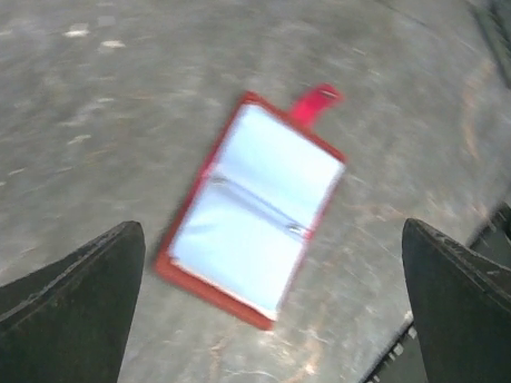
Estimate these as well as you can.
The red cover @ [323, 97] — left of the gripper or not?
No
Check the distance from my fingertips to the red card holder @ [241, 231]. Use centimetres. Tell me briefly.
Straight-line range from the fingertips to the red card holder @ [241, 231]: 21.3 cm.
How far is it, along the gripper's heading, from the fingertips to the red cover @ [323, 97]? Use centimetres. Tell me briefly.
The gripper's remaining advance to be level with the red cover @ [323, 97] is 23.4 cm.
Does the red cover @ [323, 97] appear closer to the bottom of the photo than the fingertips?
No.
